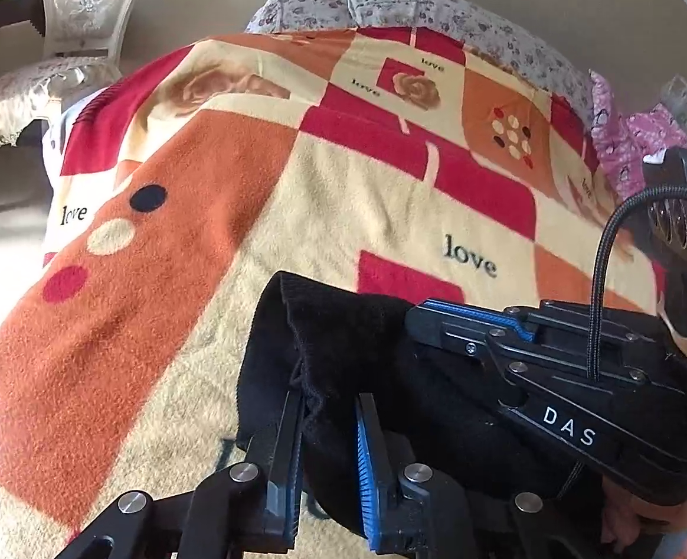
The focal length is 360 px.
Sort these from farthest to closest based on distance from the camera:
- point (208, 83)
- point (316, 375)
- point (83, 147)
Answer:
point (208, 83) > point (83, 147) > point (316, 375)

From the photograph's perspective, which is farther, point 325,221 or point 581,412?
point 325,221

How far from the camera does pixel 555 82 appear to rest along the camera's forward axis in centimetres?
81.6

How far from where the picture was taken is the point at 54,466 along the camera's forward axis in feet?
0.319

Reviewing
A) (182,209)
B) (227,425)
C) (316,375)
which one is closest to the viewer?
(316,375)

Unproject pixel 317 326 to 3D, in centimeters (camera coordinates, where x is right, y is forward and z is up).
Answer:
(-1.0, 14.3, -1.8)

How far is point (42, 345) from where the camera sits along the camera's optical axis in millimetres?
134

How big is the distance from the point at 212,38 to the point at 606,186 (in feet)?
3.650

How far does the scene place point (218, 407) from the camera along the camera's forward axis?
0.147 meters

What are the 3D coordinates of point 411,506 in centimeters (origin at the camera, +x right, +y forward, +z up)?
(1.5, 6.6, -4.8)

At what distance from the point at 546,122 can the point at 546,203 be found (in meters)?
0.575

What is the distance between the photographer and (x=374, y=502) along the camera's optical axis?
67 millimetres

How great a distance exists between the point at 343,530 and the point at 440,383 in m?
0.074

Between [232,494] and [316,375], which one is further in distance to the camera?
[316,375]

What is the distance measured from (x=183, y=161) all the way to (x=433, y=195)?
220 millimetres

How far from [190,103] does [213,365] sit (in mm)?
412

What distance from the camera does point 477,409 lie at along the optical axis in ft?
0.447

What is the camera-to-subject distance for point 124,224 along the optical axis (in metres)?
0.215

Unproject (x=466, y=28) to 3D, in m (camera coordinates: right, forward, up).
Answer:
(0.341, 0.783, 0.697)

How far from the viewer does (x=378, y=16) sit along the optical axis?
78.1cm

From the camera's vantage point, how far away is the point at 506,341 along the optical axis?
131mm

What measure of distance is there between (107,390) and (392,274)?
197 mm

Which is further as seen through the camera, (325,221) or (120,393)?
(325,221)
